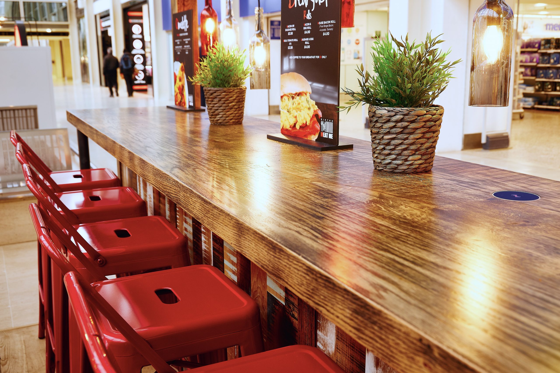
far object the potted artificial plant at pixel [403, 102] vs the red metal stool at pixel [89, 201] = the red metal stool
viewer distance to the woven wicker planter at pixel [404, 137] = 1.81 metres
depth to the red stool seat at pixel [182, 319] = 1.60 metres
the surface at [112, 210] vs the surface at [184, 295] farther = the surface at [112, 210]
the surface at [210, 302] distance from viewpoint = 1.68 metres
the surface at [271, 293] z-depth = 1.89 metres
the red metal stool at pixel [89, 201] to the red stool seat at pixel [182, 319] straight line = 0.92 metres
